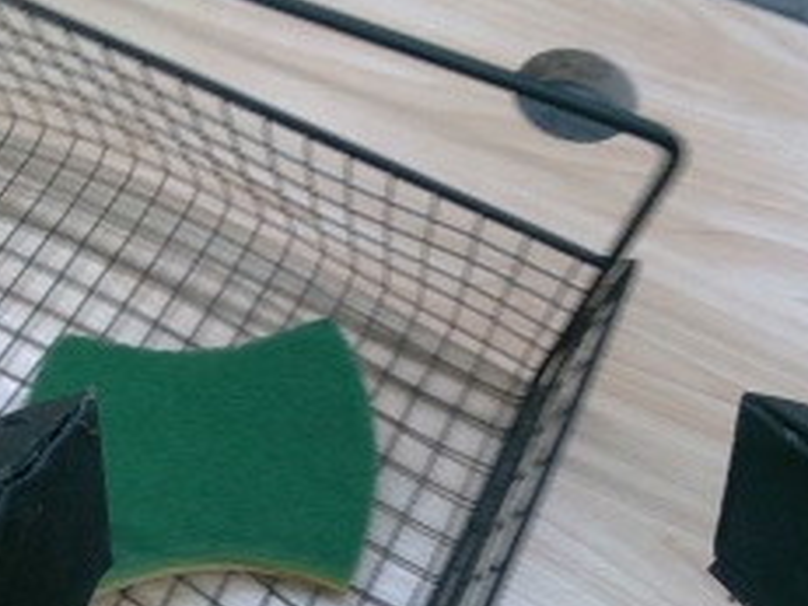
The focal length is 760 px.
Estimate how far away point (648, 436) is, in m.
0.242
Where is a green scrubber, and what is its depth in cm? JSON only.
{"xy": [239, 439], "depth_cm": 21.0}
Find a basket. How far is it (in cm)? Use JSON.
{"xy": [134, 208], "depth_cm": 27.4}
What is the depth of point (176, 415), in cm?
21.3
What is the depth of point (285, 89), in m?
0.300
